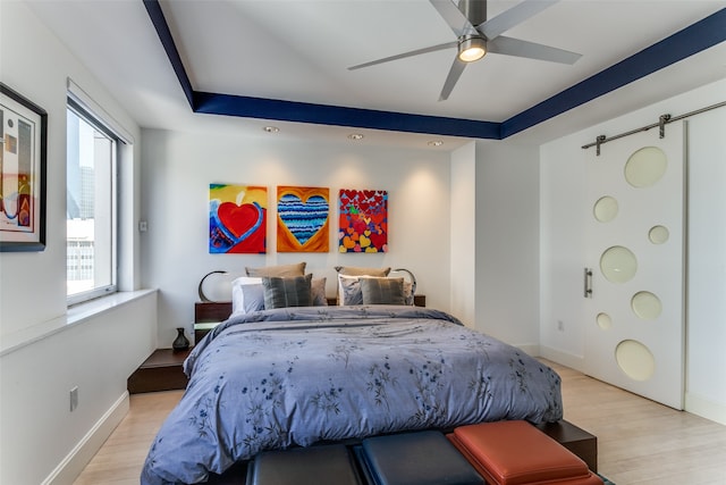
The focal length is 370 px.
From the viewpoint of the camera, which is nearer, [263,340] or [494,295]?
[263,340]

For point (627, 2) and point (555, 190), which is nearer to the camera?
point (627, 2)

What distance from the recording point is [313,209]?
13.4ft

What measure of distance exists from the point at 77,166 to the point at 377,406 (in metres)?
2.63

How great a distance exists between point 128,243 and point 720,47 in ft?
15.2

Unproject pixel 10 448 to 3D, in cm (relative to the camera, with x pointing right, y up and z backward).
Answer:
(-148, -86, -154)

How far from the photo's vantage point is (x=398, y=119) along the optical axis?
3.71 m

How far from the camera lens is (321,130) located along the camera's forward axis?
145 inches

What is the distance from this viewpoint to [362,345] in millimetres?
2117

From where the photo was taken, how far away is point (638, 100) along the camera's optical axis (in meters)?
3.00

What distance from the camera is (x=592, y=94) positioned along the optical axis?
2963 mm

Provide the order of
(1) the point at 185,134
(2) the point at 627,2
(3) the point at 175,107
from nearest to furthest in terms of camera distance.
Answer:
1. (2) the point at 627,2
2. (3) the point at 175,107
3. (1) the point at 185,134

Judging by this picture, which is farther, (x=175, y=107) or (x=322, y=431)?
(x=175, y=107)

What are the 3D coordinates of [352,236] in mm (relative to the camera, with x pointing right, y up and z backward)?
(-123, 65, -4176)

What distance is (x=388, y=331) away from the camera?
2.51 metres

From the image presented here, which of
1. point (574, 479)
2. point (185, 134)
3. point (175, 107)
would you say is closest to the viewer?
point (574, 479)

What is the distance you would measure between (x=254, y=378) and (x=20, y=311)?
117 centimetres

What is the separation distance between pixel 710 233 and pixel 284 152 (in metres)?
3.82

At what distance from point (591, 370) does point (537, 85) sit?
278 cm

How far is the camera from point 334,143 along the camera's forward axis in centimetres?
416

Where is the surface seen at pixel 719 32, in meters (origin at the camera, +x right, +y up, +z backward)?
(2.07, 1.22, -2.12)

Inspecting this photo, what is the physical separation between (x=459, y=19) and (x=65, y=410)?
289 cm

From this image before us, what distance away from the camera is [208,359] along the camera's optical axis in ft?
6.65
